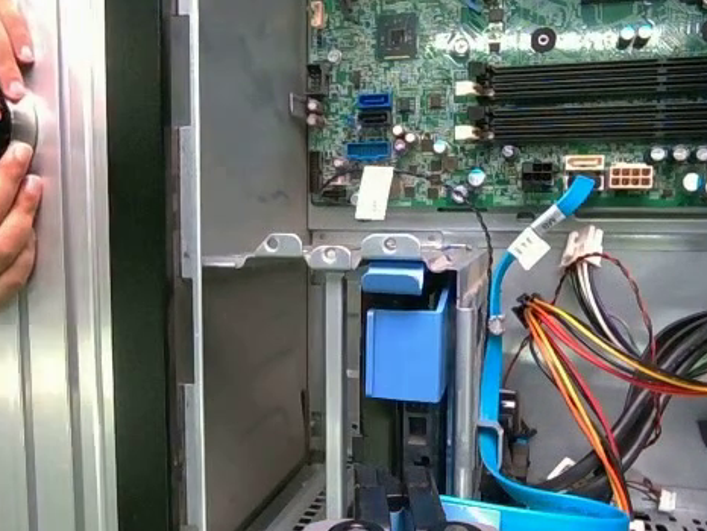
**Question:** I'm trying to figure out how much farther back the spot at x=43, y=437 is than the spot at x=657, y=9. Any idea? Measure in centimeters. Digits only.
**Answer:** 14

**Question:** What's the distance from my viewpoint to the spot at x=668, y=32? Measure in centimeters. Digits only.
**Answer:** 27

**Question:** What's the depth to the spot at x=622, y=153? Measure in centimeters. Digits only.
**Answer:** 28

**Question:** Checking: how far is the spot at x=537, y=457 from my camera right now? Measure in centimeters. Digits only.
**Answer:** 32

